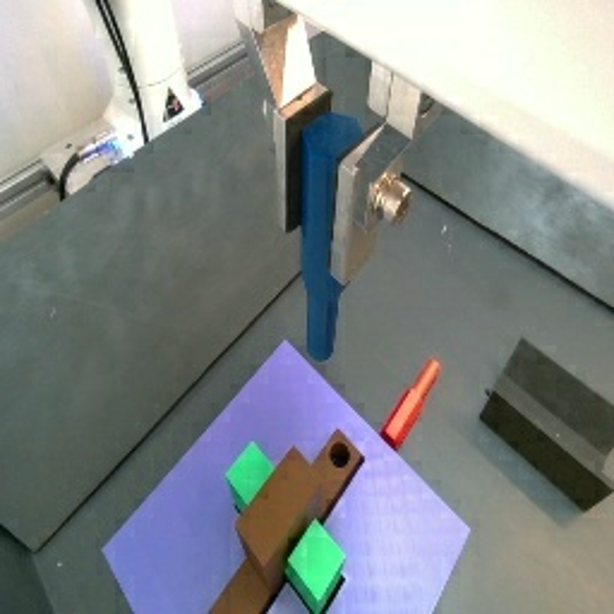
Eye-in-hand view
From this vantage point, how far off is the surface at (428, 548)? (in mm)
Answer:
321 millimetres
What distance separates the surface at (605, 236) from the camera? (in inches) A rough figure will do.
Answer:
20 inches
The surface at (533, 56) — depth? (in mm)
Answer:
61 millimetres
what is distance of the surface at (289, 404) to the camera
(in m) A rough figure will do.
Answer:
0.39 metres
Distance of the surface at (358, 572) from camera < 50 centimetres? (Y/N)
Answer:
Y
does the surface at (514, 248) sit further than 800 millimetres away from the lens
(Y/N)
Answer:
N
